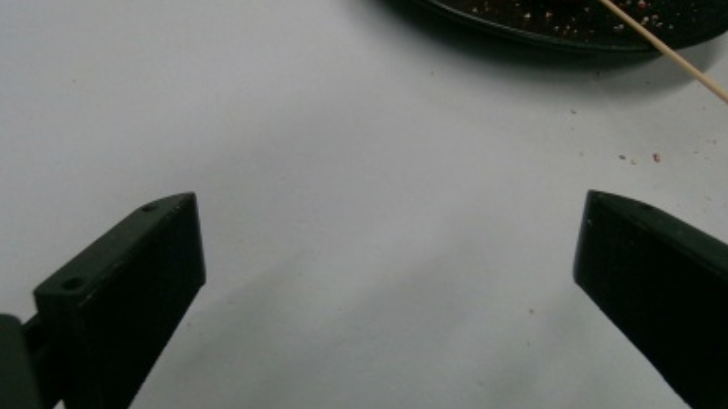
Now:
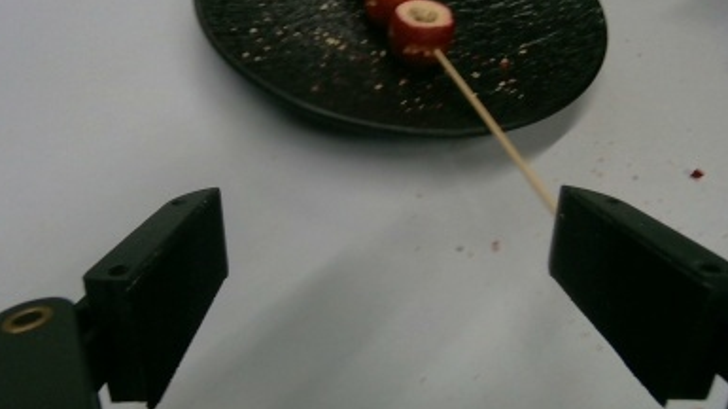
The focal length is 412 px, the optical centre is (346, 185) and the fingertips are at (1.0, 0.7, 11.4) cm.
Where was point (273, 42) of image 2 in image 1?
out of view
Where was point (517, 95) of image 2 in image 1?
[666, 26]
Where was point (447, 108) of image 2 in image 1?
[600, 34]
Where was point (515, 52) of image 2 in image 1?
out of view
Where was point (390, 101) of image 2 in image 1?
[541, 25]
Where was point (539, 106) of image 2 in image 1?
[695, 33]
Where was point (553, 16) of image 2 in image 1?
out of view
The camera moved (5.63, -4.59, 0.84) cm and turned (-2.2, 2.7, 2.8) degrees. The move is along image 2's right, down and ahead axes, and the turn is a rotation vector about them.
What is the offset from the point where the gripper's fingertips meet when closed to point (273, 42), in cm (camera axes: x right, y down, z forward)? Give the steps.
In image 1: out of view, so can't triangulate
Depth by eye ≈ 18.7 cm
Right of the camera = (x - centre x) * depth / focal length = (273 - 346) * 18.7 / 412 = -3.3 cm
Down from the camera = (y - centre y) * depth / focal length = (42 - 185) * 18.7 / 412 = -6.5 cm
From the fingertips = (right, down, depth) - fingertips = (-3.3, -6.5, 18.7) - (1.0, 0.7, 11.4) = (-4.3, -7.2, 7.3) cm
Would the fingertips close on that exact spot? no
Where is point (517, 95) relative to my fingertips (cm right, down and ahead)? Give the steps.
In image 1: (666, 26)
Lens distortion: small
With the camera's turn undone = (666, 26) rotated by (2.2, -2.7, -2.8) degrees = (632, -1)
Disparity in x = 632 - 517 = 115 px
Pixels from centre = 632 - 346 = 286 px
Depth = (focal length * move right - pixels from centre * move ahead) / disparity = (412 * 5.63 - 286 * 0.84) / 115 = (2319.56 - 240.24) / 115 = 2079.32 / 115 = 18.1 cm
Right of the camera = (x - centre x) * depth / focal length = (517 - 346) * 18.1 / 412 = 7.5 cm
Down from the camera = (y - centre y) * depth / focal length = (95 - 185) * 18.1 / 412 = -4.0 cm
From the fingertips = (right, down, depth) - fingertips = (7.5, -4.0, 18.1) - (1.0, 0.7, 11.4) = (6.5, -4.7, 6.7) cm
Would the fingertips close on that exact spot? no
